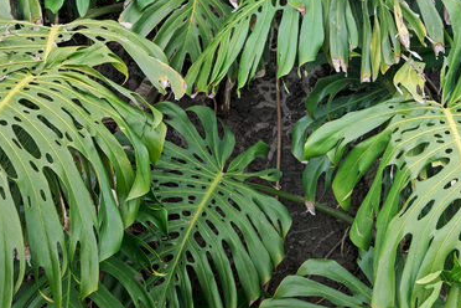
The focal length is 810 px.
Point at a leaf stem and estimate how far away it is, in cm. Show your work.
Pixel: (302, 201)
Endpoints: (247, 181), (352, 219)
Size in the image = √((352 - 247)² + (219 - 181)²) = 112 px
Actual size ≈ 29.0 cm
Depth = focal length · actual size / size in the image = 810 · 29.0 / 112 = 209.7 cm
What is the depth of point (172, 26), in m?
1.931
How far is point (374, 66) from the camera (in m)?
1.778
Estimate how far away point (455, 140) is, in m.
1.685
